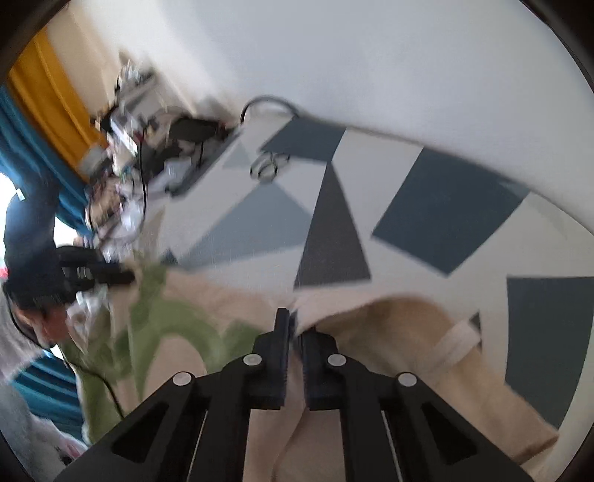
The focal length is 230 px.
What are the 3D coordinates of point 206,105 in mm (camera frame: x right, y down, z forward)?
(-200, -344, 415)

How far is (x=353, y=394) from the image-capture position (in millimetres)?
60

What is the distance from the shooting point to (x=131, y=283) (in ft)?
0.60

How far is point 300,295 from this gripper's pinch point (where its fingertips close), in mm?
21

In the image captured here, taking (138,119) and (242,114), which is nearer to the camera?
(242,114)

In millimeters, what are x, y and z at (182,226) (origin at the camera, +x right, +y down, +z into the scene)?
(-136, -36, 254)

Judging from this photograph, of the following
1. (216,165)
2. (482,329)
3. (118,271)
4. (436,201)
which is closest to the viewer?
(482,329)

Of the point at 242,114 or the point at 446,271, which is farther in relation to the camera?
the point at 242,114

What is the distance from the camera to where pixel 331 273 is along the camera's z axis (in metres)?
0.15

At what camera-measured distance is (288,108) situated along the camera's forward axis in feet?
0.91

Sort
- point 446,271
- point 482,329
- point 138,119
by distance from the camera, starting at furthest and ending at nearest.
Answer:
point 138,119 → point 446,271 → point 482,329

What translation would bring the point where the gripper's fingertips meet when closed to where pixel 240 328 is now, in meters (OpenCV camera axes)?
(-0.037, 0.012, 0.017)

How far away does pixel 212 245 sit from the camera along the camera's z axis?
0.699 feet

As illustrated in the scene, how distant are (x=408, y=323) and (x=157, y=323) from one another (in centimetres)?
19.2

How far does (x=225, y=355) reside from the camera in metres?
0.14

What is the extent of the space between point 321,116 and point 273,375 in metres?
0.29

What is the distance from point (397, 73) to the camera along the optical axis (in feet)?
0.46

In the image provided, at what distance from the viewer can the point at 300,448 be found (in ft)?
0.30

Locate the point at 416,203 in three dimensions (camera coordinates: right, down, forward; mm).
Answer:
(91, -39, 150)

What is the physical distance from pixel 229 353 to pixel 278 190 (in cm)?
15.3

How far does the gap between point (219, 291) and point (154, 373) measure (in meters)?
0.10

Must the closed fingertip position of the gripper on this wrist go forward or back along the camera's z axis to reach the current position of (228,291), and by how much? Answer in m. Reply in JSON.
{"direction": "forward", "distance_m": 0.040}

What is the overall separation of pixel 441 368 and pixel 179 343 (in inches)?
7.03

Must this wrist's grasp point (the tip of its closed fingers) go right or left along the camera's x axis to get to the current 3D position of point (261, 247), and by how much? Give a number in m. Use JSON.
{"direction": "left", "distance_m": 0.027}

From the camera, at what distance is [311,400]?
0.07 m

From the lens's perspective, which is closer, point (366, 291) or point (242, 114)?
point (366, 291)

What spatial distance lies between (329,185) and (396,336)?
0.14 metres
